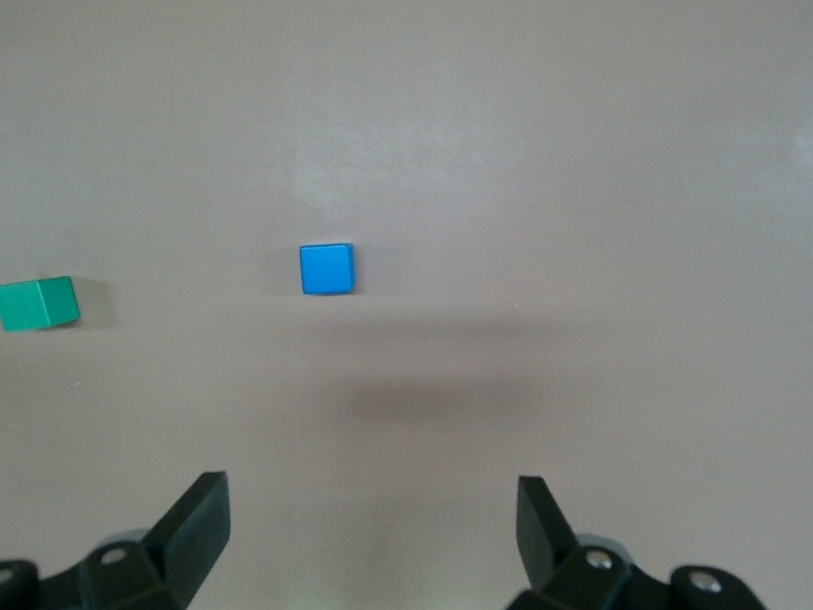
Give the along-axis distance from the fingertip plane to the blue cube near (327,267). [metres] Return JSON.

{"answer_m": 0.348}

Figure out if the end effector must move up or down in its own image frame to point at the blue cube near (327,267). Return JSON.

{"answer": "up"}

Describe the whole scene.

Two small blocks, one blue and one green, sit on a plain grayish surface. The two dark fingers of a gripper reach in from the bottom corners, and there are soft shadows on the surface between them and the blocks.

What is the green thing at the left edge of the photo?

It is a green block, partly cut off by the edge of the photo.

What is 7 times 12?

84

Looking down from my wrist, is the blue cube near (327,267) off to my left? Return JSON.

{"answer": true}

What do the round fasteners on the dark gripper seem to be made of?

Shiny metal

